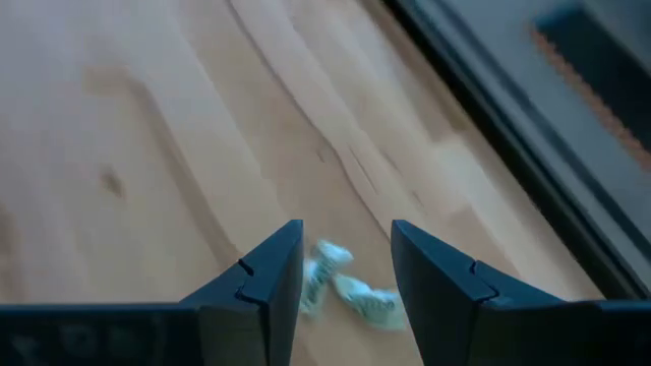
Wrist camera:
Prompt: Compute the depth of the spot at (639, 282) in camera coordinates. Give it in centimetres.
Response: Somewhere near 24.9 centimetres.

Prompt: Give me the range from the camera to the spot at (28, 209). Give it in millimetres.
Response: Roughly 205 millimetres.

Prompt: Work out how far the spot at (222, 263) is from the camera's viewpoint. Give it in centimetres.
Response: Depth: 21.5 centimetres.

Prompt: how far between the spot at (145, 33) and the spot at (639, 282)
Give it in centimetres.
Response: Straight line: 42.8 centimetres.

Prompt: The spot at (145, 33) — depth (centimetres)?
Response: About 26.3 centimetres.

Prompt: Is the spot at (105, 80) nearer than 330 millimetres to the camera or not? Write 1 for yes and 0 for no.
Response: 1

